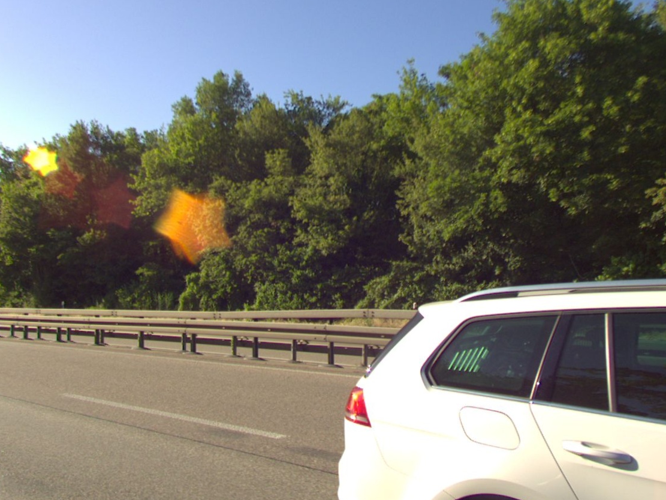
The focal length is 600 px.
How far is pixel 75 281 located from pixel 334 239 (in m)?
27.0

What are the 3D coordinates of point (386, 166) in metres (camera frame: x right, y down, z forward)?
(3.05, -4.69, 35.51)

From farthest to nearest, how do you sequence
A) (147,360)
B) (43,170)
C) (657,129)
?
(43,170)
(657,129)
(147,360)

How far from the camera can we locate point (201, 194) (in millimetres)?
40035

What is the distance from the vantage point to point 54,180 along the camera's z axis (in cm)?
4724

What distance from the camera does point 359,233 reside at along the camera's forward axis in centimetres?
3099

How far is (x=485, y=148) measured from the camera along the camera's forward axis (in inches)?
1070

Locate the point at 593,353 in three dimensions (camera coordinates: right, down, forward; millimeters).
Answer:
(948, 371, 2260)

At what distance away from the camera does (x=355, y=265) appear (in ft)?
109

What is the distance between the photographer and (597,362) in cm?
229

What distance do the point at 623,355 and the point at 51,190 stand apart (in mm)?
51711

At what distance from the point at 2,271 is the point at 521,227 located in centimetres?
4630

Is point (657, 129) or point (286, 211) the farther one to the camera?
point (286, 211)

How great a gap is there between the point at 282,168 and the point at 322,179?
3.83 m

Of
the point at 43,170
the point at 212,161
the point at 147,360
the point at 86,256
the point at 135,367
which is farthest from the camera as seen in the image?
the point at 43,170

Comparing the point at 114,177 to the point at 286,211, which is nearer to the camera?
the point at 286,211

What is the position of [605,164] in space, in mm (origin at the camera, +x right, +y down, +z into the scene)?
(9749, -2952, 22544)

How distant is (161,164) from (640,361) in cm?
4111

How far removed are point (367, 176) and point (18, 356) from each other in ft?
79.0

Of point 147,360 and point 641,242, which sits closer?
point 147,360

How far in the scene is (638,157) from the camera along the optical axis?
23.4m

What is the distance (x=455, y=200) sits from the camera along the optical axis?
27283 millimetres

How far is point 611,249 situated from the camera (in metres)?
24.0
